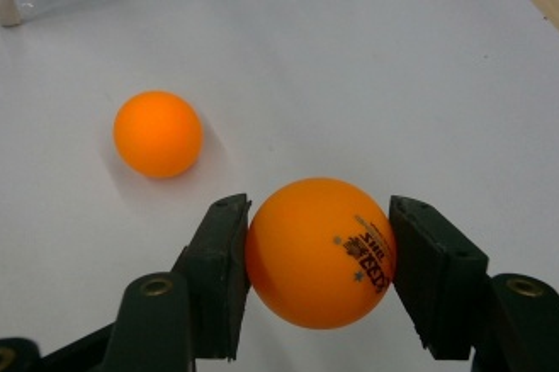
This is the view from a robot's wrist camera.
the orange ball at (157, 123) span across (centimetres): 3.7
